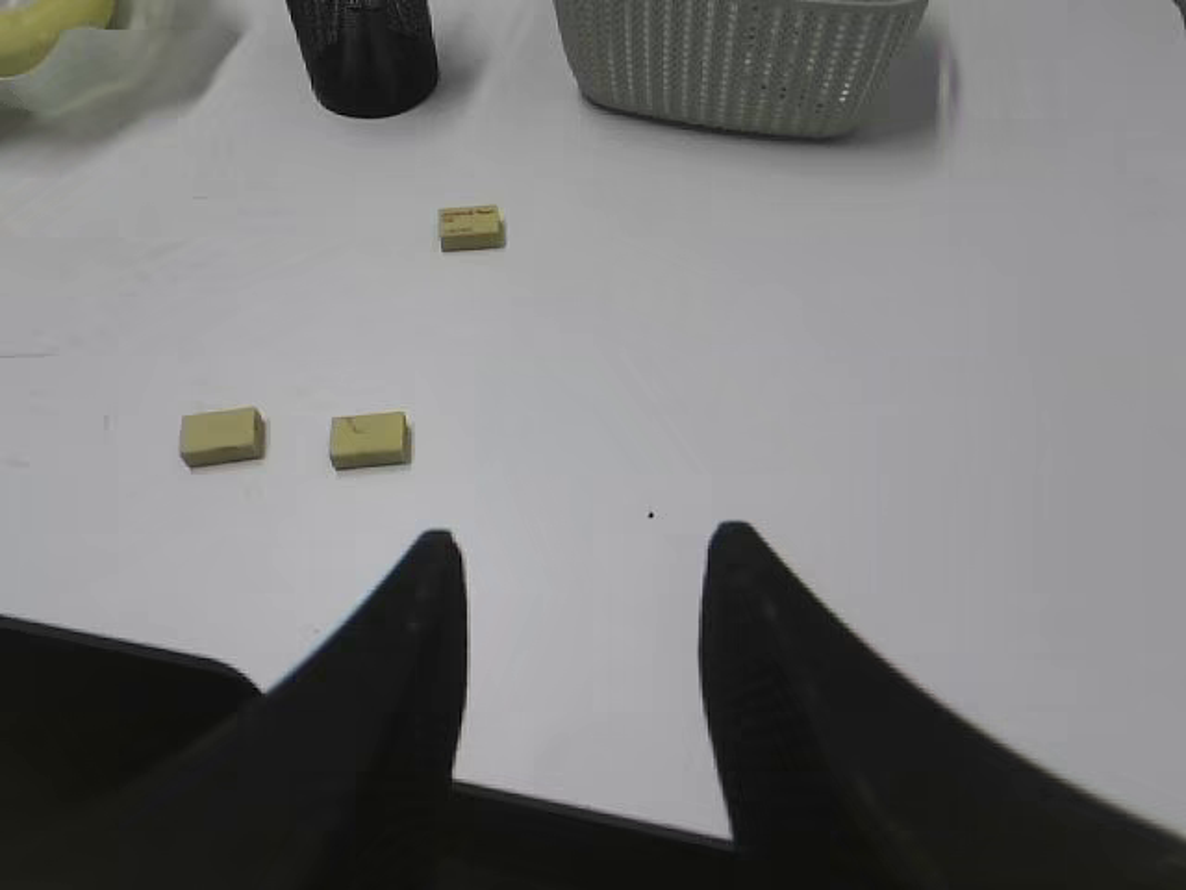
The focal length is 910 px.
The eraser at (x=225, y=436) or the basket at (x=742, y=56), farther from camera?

The basket.

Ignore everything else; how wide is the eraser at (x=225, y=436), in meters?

Around 0.02 meters.

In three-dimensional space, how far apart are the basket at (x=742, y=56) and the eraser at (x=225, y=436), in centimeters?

Around 31 centimeters.

